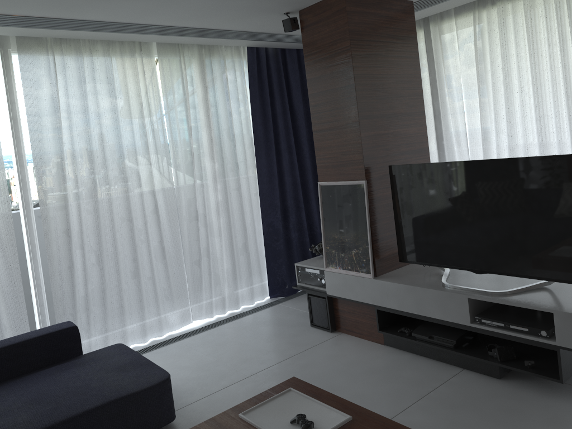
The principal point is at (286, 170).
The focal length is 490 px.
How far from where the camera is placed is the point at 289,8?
3.76 meters

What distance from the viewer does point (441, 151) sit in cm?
474

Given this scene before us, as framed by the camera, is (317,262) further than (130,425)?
Yes

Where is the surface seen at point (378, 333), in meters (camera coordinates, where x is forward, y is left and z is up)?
(3.60, -0.67, -1.19)

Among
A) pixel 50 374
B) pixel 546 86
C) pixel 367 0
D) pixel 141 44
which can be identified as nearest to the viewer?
pixel 50 374

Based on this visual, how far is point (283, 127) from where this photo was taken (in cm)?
521

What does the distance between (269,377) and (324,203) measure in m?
1.33

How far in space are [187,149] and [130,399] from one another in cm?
232

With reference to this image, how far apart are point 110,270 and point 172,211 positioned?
0.71 m

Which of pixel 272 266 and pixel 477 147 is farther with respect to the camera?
pixel 272 266

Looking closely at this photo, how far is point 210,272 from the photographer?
4.59m

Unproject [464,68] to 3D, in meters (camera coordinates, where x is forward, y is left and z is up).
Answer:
(4.45, -1.61, 0.92)

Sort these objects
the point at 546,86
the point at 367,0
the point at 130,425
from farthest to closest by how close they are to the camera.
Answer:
the point at 546,86 → the point at 367,0 → the point at 130,425

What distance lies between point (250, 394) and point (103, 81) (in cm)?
268

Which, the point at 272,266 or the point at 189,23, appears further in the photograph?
the point at 272,266

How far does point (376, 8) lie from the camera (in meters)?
3.67

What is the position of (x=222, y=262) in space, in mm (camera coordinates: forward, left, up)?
(4658, 604, -872)

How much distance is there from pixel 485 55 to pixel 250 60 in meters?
2.20

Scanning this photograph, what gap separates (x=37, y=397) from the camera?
2.64m

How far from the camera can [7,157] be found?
147 inches

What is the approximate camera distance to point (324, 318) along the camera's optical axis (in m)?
3.97

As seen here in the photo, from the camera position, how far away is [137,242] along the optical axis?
4.19 meters

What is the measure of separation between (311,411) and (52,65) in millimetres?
3130
